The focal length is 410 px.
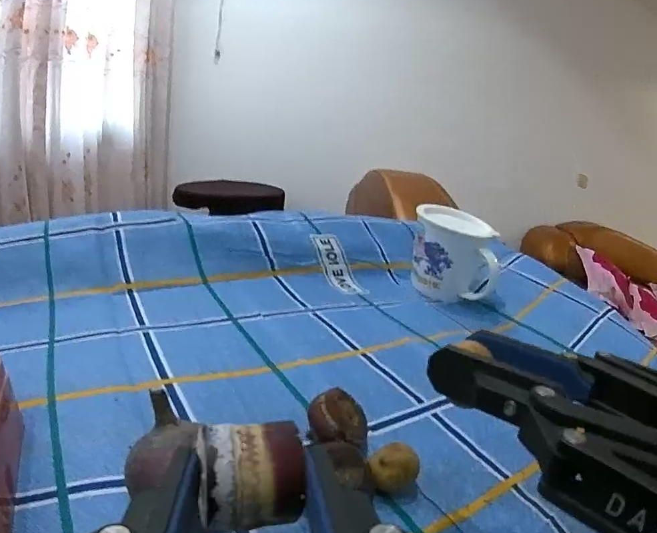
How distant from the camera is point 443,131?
2499mm

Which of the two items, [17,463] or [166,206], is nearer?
[17,463]

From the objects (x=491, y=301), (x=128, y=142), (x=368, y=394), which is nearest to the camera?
(x=368, y=394)

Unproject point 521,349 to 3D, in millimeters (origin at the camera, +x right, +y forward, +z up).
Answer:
(83, 157, -30)

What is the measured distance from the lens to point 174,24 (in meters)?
2.191

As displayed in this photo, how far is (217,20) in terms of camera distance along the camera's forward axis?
2.225 m

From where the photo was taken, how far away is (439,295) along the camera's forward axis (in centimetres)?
48.2

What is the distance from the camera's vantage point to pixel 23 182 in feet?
3.552

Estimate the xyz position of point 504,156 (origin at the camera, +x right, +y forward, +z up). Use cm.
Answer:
(121.4, 255.5, 79.1)

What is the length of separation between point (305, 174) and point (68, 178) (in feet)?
4.765

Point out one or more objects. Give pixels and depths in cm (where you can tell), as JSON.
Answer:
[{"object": "round purple beet-like root", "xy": [156, 467]}, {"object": "short banded maroon-and-cream cut cylinder", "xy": [249, 484], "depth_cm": 9.7}, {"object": "small yellow-brown fruit", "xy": [393, 467], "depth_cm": 18.5}, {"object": "blue checked tablecloth", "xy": [196, 327], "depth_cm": 31.9}]

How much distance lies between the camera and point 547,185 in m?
2.621

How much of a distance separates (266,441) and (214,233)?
35.0 cm

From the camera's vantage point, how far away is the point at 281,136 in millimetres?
2482

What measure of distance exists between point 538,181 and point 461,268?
261.9cm

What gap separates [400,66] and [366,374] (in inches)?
99.40

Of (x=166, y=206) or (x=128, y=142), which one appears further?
(x=166, y=206)

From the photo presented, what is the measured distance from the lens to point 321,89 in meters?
2.405
